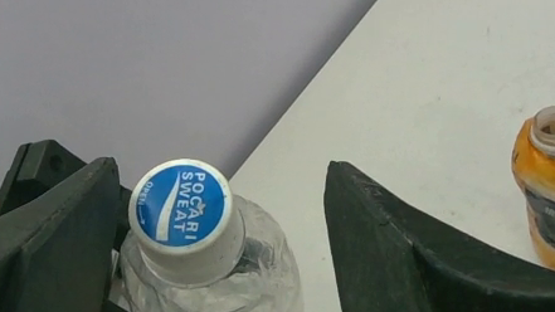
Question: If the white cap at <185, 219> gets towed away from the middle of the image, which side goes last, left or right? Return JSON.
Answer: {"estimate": "right"}

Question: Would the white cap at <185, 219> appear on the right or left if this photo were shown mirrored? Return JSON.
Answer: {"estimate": "right"}

